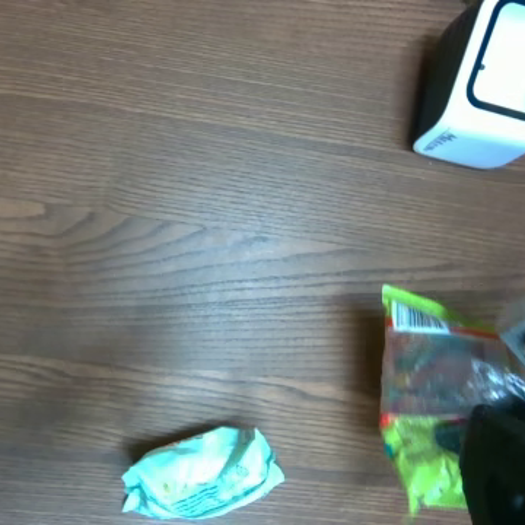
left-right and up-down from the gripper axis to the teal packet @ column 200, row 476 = 0.3 centimetres to the left, 22.1 centimetres down
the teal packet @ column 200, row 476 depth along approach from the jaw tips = 17.3 centimetres
